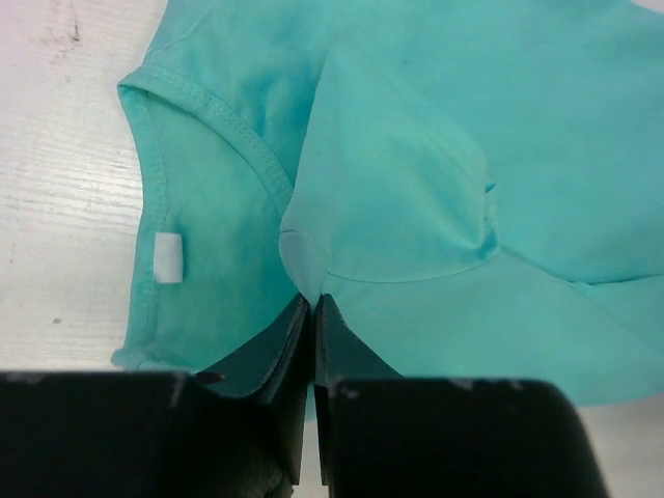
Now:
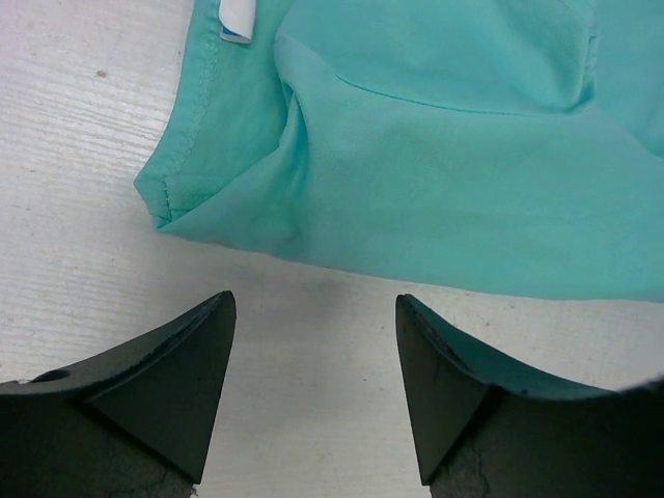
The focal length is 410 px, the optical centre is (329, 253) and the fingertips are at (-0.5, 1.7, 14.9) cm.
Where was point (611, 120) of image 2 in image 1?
[517, 258]
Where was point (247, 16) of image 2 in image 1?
[176, 266]
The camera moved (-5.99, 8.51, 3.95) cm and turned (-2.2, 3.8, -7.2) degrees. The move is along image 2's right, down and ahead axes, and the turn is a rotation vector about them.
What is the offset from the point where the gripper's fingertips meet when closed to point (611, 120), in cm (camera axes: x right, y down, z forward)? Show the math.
In image 1: (517, 258)
Lens distortion: small
With the camera's turn undone = (517, 258) rotated by (2.2, -3.8, 7.2) degrees = (484, 264)
Parallax in y = 264 − 120 = 144 px
Pixels from centre = 264 − 253 = 11 px
Depth = (focal length × move down − pixels from centre × move ahead) ÷ parallax = (410 × 8.51 − 11 × 3.95) ÷ 144 = (3489.1 − 43.45) ÷ 144 = 3445.65 ÷ 144 = 23.9 cm
Right of the camera ≈ 16.7 cm
Down from the camera ≈ -7.9 cm
From the fingertips = (right, down, depth) − fingertips = (16.7, -7.9, 23.9) − (-0.5, 1.7, 14.9) = (17.2, -9.6, 9.0) cm
If I closed now, would that point be between the fingertips? no
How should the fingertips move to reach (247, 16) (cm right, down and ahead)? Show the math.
In image 1: (176, 266)
Lens distortion: small
With the camera's turn undone = (176, 266) rotated by (2.2, -3.8, 7.2) degrees = (145, 229)
Parallax in y = 229 − 16 = 213 px
Pixels from centre = 229 − 253 = -24 px
Depth = (focal length × move down − pixels from centre × move ahead) ÷ parallax = (410 × 8.51 − (-24) × 3.95) ÷ 213 = (3489.1 − (-94.8)) ÷ 213 = 3583.9 ÷ 213 = 16.8 cm
Right of the camera ≈ -3.4 cm
Down from the camera ≈ -9.9 cm
From the fingertips = (right, down, depth) − fingertips = (-3.4, -9.9, 16.8) − (-0.5, 1.7, 14.9) = (-2.9, -11.6, 1.9) cm
If I closed now, would that point be between the fingertips? no
